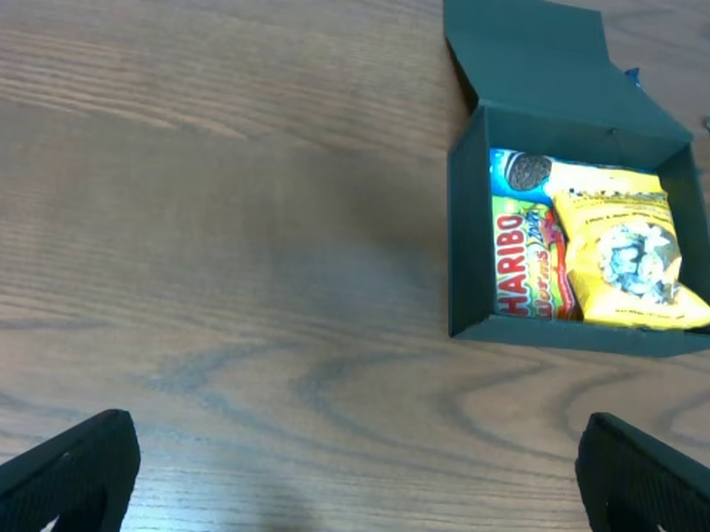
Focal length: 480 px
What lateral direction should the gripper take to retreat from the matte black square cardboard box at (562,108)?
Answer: left
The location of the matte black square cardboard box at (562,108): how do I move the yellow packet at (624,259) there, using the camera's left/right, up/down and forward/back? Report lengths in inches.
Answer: left 1.4 in, up 5.3 in, forward 1.4 in
